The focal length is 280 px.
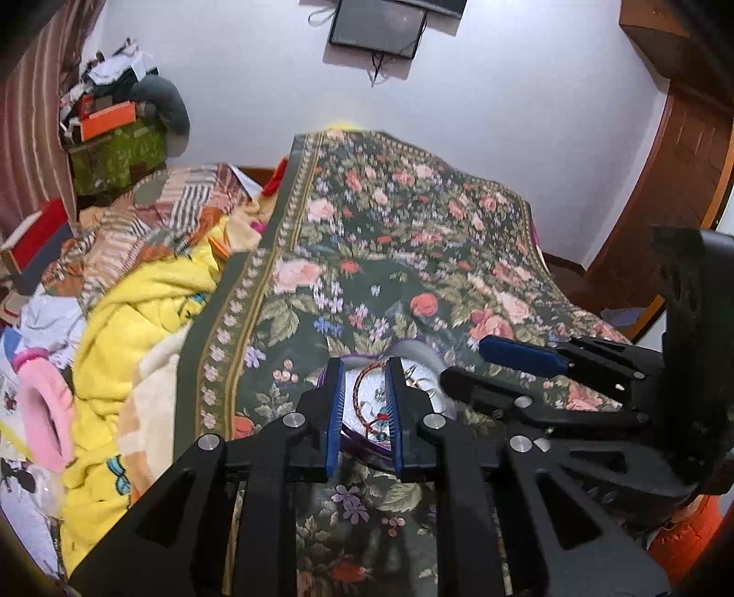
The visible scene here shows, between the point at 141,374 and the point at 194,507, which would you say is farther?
the point at 141,374

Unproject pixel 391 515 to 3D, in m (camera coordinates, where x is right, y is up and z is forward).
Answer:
(0.015, -0.140, 0.140)

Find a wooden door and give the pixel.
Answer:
[679, 161]

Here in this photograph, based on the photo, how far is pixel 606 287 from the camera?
5.108ft

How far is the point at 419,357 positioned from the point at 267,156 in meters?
1.452

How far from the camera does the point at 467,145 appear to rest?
130.2 centimetres

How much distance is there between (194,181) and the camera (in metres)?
0.726

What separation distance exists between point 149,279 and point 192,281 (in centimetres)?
6.0

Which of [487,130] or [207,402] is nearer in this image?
[207,402]

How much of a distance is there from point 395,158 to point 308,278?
0.553 metres

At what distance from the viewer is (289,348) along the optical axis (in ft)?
0.699

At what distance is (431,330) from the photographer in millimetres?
256

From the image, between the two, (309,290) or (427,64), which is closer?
(309,290)

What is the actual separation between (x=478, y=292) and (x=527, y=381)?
116 millimetres

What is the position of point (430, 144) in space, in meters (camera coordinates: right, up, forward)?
(0.330, 0.792, 1.307)

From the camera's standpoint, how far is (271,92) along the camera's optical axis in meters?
1.050

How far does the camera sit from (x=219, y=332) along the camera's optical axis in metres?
0.212

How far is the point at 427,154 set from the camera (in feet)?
2.425

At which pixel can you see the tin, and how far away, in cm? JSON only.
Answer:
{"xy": [367, 398], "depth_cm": 18.3}
